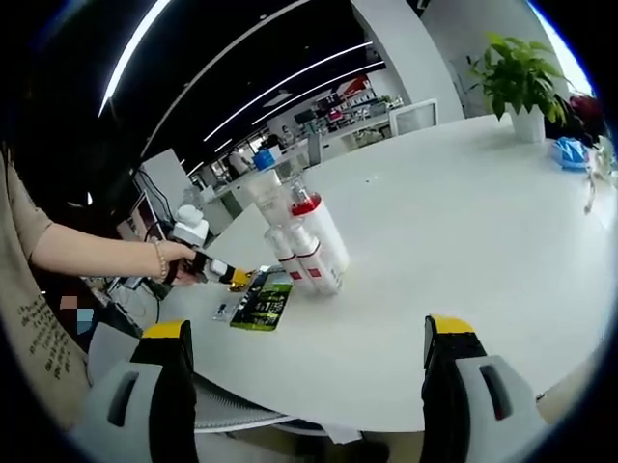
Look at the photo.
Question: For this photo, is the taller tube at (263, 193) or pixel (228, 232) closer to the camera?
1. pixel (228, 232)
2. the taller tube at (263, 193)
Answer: 2

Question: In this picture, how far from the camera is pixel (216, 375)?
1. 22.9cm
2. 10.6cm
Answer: 1

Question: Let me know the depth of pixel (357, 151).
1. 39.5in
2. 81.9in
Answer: 1

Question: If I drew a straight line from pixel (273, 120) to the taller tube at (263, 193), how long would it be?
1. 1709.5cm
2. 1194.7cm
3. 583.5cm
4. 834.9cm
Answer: 3

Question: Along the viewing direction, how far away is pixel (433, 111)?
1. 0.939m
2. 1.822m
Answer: 1

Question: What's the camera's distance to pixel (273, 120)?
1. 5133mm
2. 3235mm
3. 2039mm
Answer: 1

